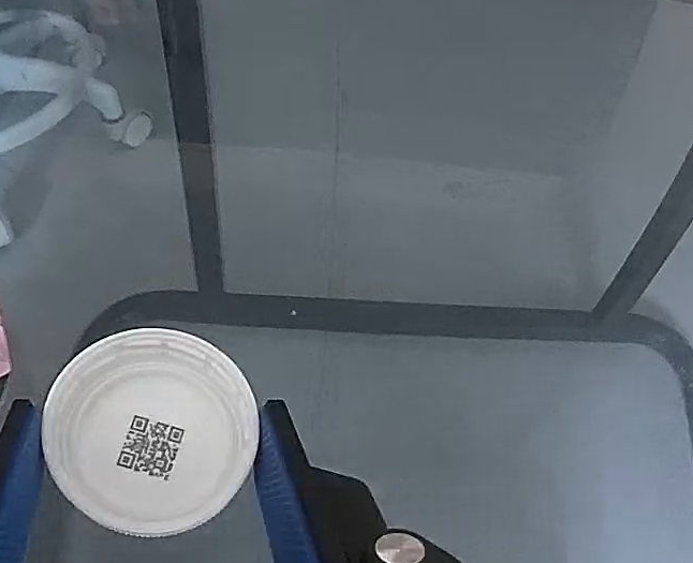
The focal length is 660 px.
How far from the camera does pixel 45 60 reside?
0.794 ft

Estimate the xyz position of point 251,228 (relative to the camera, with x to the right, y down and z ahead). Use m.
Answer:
(-0.029, -0.016, 0.201)

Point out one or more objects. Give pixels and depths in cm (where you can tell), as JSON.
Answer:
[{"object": "glass table", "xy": [465, 99]}, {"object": "white plastic lid", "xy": [149, 445], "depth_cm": 11.7}]

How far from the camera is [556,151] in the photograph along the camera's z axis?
23.9 cm

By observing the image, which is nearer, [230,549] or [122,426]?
[122,426]

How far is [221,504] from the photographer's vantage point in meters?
0.11

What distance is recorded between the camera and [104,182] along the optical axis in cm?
20.7

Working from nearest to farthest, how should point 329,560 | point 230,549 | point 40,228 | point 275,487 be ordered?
point 329,560 → point 275,487 → point 230,549 → point 40,228

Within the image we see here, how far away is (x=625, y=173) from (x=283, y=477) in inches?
7.66

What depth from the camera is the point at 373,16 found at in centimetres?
28.0

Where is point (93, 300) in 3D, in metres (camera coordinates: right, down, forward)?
(-0.072, 0.006, 0.179)

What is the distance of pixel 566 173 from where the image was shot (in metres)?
0.23

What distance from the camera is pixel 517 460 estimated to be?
16.5cm

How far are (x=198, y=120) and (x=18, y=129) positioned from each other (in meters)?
0.07

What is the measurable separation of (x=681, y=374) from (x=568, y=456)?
52 mm

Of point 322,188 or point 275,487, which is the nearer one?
point 275,487

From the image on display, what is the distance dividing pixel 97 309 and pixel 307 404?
0.07 m

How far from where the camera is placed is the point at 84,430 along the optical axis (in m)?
0.12
